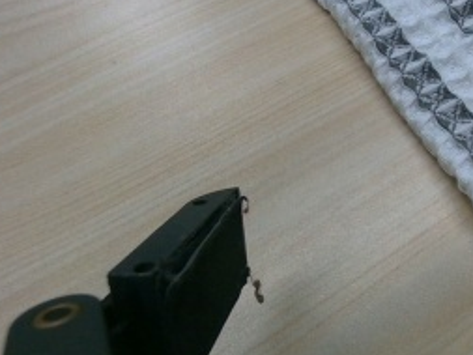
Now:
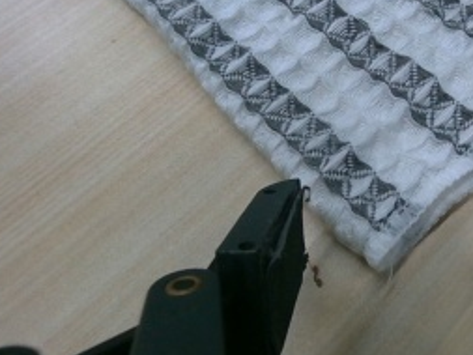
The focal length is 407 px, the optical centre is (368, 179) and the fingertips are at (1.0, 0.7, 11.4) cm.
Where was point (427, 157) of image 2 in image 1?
out of view
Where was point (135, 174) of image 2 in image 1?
[308, 141]
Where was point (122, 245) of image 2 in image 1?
[293, 199]
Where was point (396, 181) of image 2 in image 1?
out of view
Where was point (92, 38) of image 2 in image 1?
[278, 22]
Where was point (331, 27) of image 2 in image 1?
out of view
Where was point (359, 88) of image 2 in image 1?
out of view
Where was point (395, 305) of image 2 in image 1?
out of view
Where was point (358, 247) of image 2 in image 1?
out of view
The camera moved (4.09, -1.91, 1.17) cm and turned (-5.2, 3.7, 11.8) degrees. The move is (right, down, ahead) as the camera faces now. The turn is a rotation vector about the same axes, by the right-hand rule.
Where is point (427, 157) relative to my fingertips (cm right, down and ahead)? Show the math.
Same point in image 1: out of view, so can't triangulate
Depth ≈ 12.5 cm
Right of the camera = (x - centre x) · depth / focal length = (427 - 368) · 12.5 / 407 = 1.8 cm
Down from the camera = (y - centre y) · depth / focal length = (157 - 179) · 12.5 / 407 = -0.7 cm
Offset = (right, down, depth) - fingertips = (1.8, -0.7, 12.5) - (1.0, 0.7, 11.4) = (0.8, -1.4, 1.1) cm
Is that point where the fingertips would close? no
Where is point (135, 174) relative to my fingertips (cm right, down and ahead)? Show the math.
Same point in image 1: (308, 141)
Lens distortion: small
Corrected for the turn = (308, 141) rotated by (5.2, -3.7, -11.8) degrees = (270, 119)
Shift in x = 270 - 135 = 135 px
Pixels from centre = 270 - 368 = -98 px
Depth = (focal length · move right - pixels from centre · move ahead) / shift = (407 · 4.09 - (-98) · 1.17) / 135 = (1664.63 - (-114.66)) / 135 = 1779.29 / 135 = 13.2 cm
Right of the camera = (x - centre x) · depth / focal length = (135 - 368) · 13.2 / 407 = -7.6 cm
Down from the camera = (y - centre y) · depth / focal length = (174 - 179) · 13.2 / 407 = -0.2 cm
Offset = (right, down, depth) - fingertips = (-7.6, -0.2, 13.2) - (1.0, 0.7, 11.4) = (-8.6, -0.9, 1.8) cm
Is that point where the fingertips would close? no
